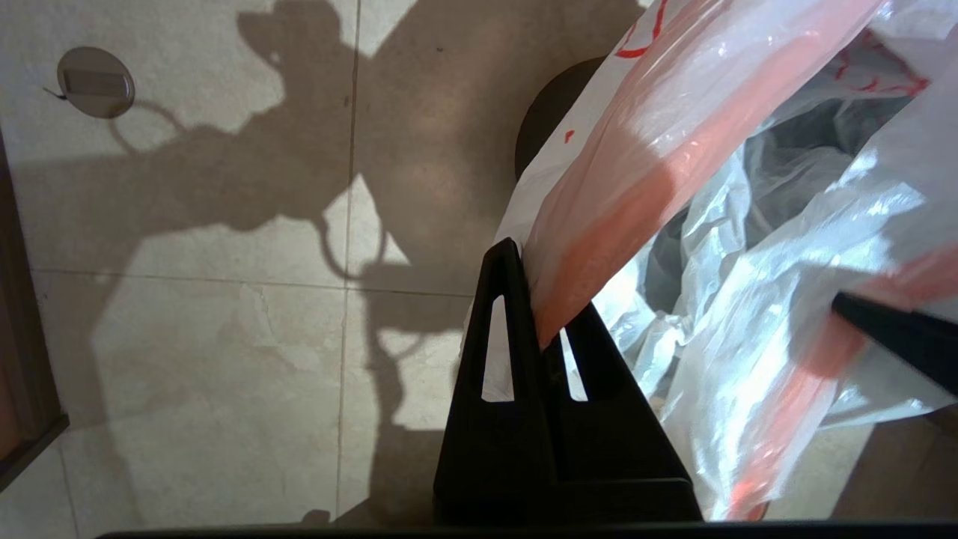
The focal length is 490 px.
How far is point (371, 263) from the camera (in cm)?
54.1
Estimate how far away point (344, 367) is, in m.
0.580
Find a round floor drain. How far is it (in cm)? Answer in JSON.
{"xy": [96, 81], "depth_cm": 44.4}
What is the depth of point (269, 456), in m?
0.606
